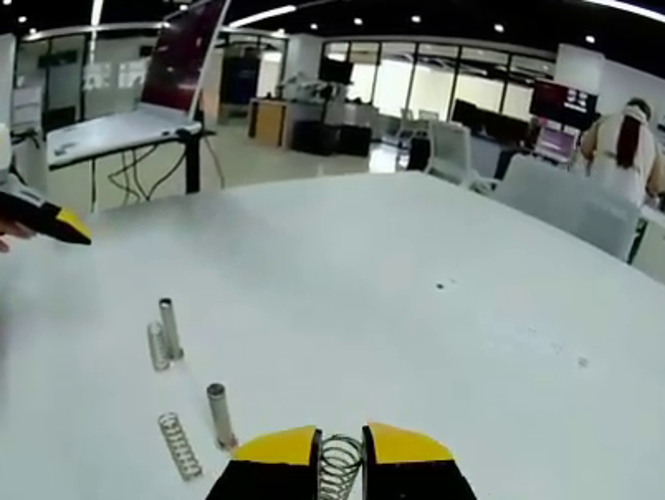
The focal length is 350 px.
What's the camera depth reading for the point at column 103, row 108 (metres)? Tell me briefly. Its depth is about 4.303 m.
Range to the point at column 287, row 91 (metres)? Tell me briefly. Maybe 5.314 m.
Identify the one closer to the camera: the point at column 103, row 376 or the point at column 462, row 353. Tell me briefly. The point at column 103, row 376, I think.
